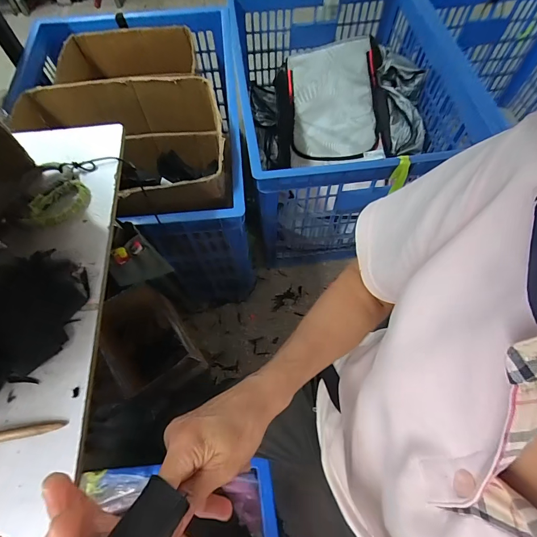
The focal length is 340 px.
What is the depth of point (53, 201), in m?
0.50
